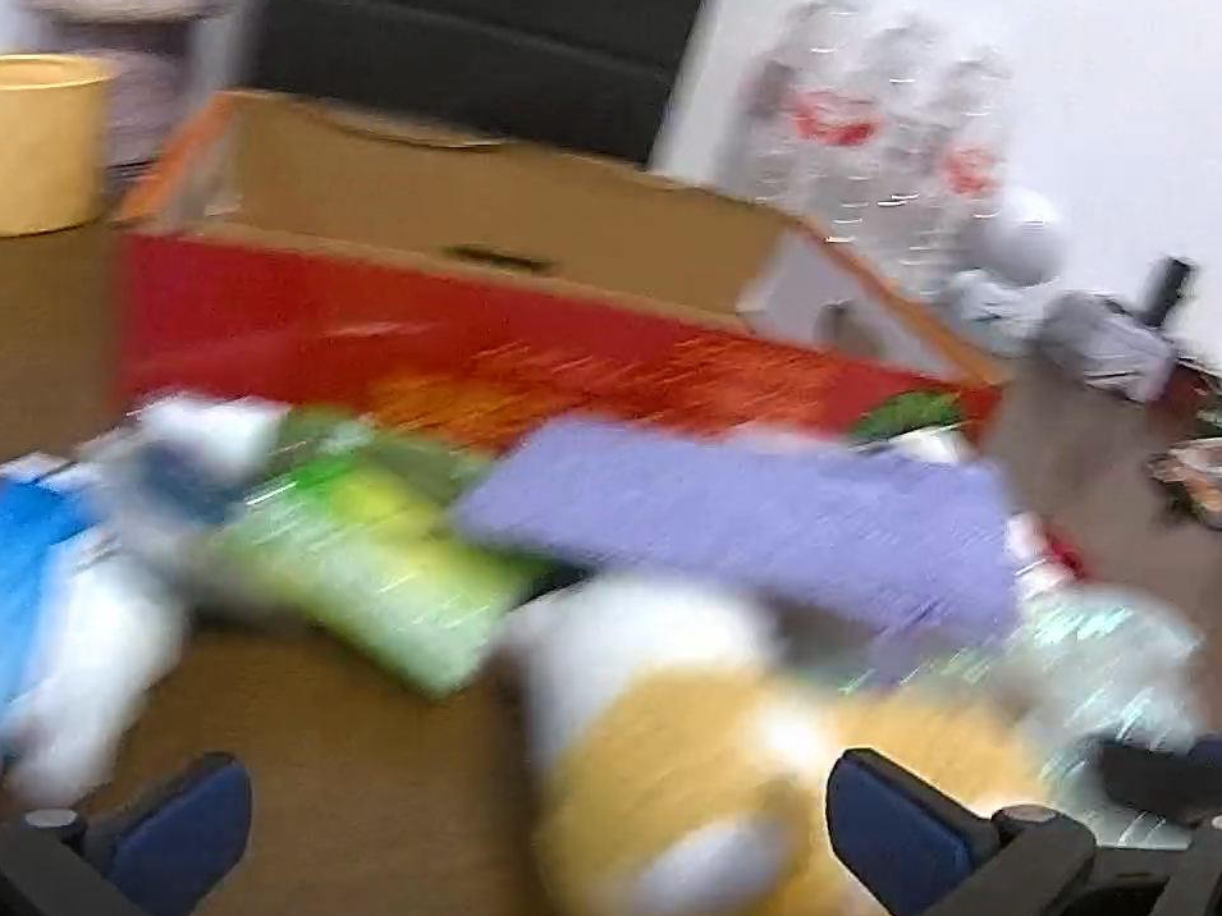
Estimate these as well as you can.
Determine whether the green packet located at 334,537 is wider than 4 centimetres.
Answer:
Yep
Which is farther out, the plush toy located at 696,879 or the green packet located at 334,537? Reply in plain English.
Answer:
The green packet is deeper.
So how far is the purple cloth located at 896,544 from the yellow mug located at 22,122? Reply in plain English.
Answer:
It comes to 40.3 centimetres.
